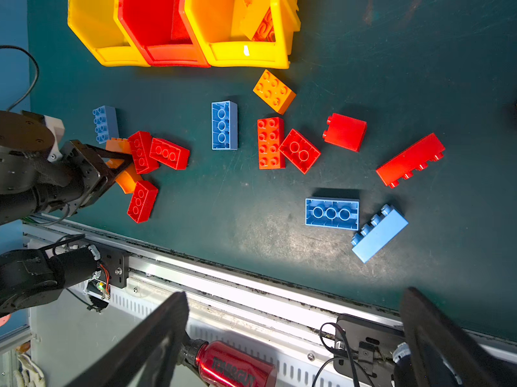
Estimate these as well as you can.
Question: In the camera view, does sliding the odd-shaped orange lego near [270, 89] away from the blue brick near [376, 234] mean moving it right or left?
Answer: left

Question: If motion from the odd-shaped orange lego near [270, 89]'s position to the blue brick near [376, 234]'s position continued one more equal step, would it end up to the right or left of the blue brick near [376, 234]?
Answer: right

